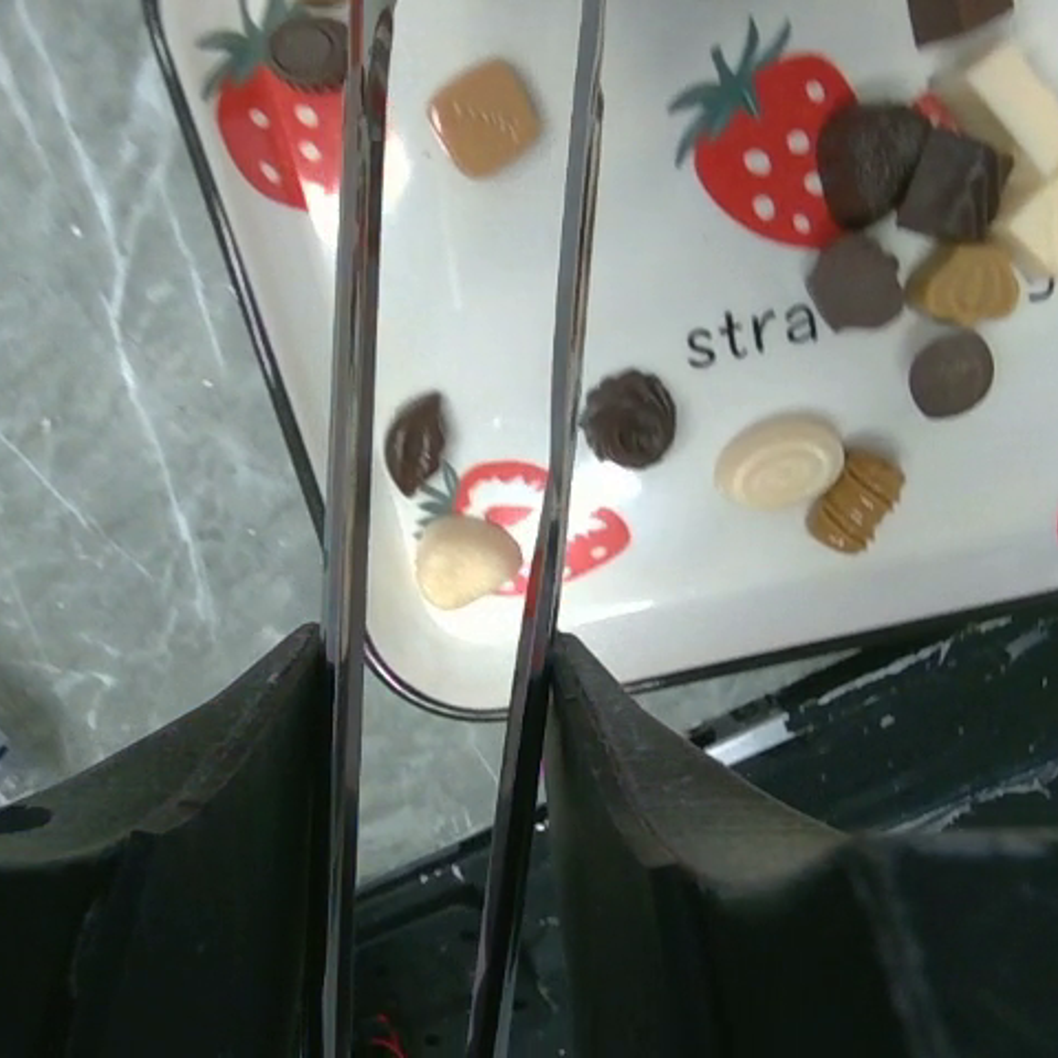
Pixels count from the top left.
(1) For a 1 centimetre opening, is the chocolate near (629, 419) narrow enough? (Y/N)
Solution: N
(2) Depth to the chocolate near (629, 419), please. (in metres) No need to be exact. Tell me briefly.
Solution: Measured from the camera, the chocolate near (629, 419) is 0.28 metres away.
